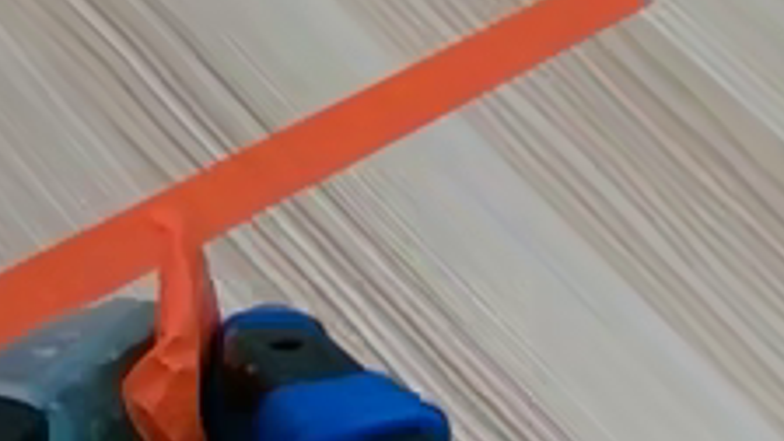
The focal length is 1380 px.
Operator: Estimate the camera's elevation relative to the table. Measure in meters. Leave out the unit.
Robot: 0.292
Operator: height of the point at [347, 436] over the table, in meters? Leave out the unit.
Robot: 0.206
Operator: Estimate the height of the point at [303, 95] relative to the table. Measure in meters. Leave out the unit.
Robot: 0.000
